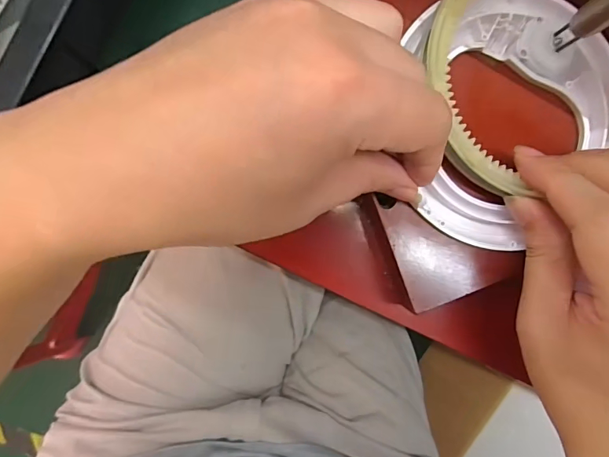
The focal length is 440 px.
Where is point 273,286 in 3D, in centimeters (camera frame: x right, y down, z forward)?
(-2.6, 5.1, 39.7)

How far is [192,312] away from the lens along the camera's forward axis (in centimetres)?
39.7

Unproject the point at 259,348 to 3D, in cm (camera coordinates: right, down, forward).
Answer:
(-3.9, 10.9, 40.7)

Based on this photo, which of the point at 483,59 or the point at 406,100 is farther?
the point at 483,59

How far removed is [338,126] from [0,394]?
1.16 m

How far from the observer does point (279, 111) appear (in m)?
0.13

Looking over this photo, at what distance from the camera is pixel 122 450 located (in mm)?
410

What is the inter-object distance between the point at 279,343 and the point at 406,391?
15.2 cm

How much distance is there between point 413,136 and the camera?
149mm

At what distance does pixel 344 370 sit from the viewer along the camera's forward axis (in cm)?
43.8

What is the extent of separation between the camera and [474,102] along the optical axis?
0.719ft

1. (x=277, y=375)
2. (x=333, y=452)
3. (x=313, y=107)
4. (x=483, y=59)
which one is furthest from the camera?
(x=277, y=375)

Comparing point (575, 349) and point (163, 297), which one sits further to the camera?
point (163, 297)

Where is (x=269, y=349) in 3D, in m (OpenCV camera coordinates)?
(-0.031, 0.113, 0.412)

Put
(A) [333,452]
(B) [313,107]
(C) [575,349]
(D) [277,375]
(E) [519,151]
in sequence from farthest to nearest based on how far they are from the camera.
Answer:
(D) [277,375]
(A) [333,452]
(E) [519,151]
(C) [575,349]
(B) [313,107]

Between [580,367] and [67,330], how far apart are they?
918 millimetres

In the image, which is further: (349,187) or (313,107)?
(349,187)

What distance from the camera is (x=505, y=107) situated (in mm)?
220

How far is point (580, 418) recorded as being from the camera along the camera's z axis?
7.18 inches

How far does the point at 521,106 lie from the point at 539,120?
0.01 metres

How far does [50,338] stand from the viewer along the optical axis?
869 millimetres

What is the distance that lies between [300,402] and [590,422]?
28.1 cm
